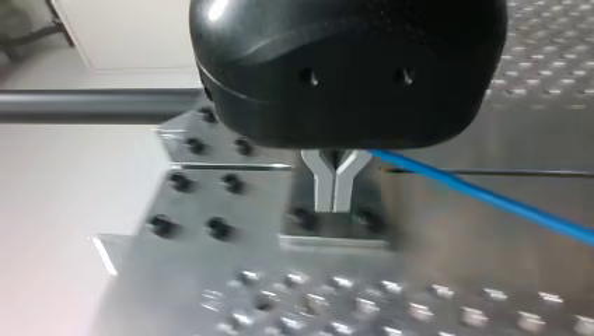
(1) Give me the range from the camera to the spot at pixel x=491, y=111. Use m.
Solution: Somewhere near 0.250 m.
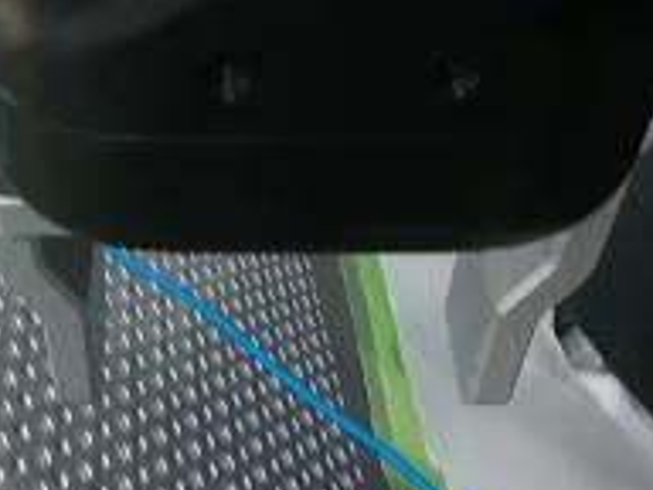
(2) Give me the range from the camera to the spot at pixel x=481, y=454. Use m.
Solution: Somewhere near 0.685 m.
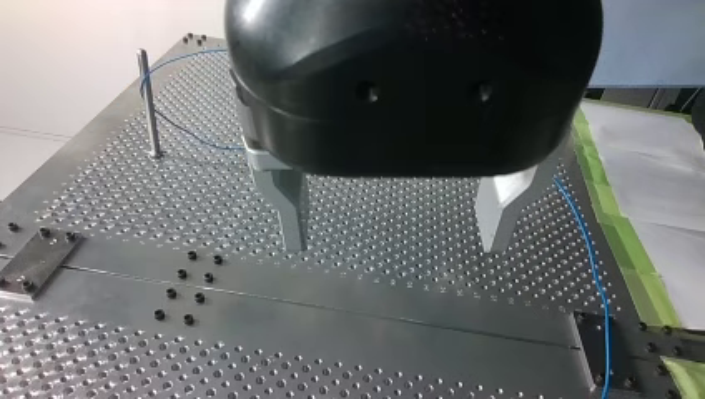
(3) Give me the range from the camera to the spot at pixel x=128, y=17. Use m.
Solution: Somewhere near 1.544 m.
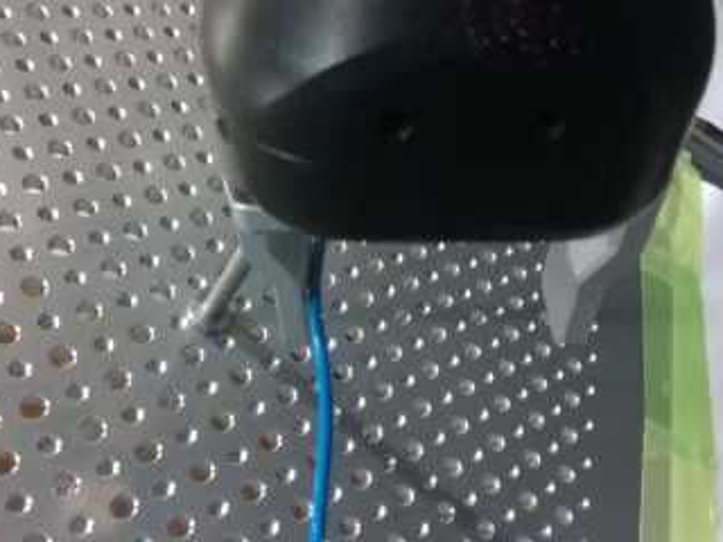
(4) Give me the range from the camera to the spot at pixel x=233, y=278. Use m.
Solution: Somewhere near 0.250 m.
